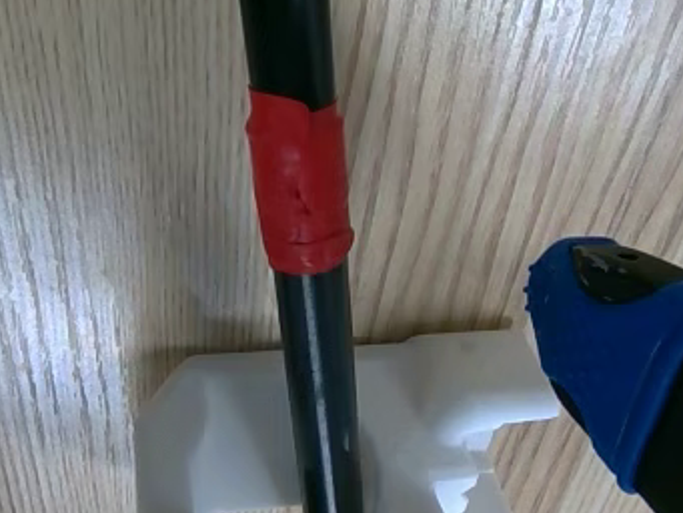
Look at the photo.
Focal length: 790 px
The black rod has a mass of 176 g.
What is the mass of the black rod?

176 g

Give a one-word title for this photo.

Rod

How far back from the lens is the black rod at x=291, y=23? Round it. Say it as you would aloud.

Four inches.

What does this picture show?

A black rod with a red wrapping around it extends over a white piece on a wood-grain surface, with a blue and black object at the right edge.

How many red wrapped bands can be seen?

There is one red band.

